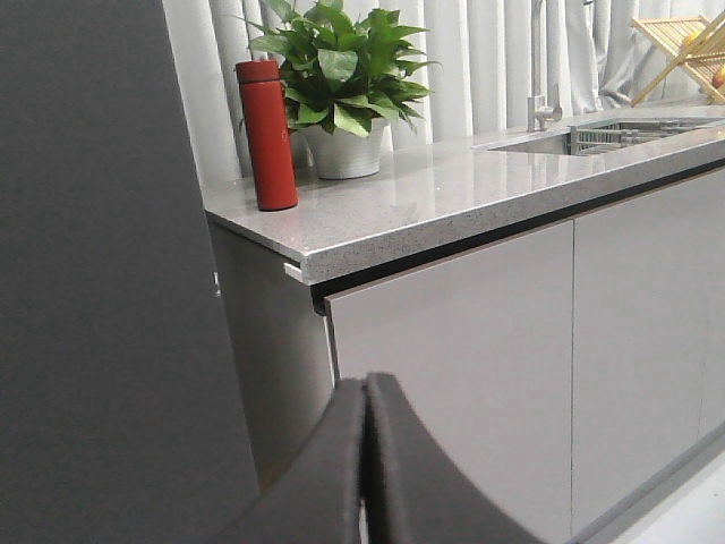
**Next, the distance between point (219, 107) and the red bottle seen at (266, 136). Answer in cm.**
Around 42.1 centimetres.

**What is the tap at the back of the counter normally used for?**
It is used to supply running water for washing or filling things.

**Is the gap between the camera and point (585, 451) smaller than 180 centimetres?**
Yes.

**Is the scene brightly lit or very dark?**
Brightly lit

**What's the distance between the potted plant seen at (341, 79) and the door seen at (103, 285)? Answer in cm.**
Around 56.8 centimetres.

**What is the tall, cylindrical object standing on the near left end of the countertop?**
A red bottle or flask

